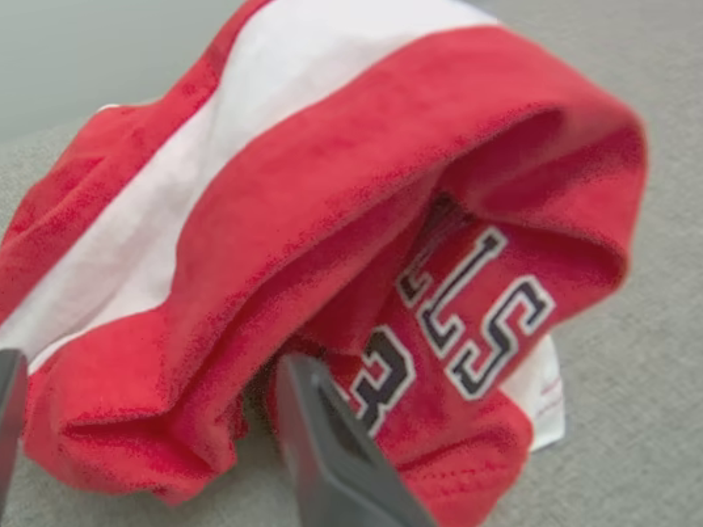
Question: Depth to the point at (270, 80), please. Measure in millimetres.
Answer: 123 millimetres

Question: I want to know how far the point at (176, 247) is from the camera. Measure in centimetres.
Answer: 12.7 centimetres

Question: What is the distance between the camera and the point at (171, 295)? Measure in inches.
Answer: 5.0 inches

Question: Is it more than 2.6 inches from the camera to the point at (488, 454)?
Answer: Yes

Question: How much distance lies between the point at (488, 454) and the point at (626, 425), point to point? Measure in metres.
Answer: 0.063 metres

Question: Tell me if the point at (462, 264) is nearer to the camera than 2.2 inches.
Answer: No

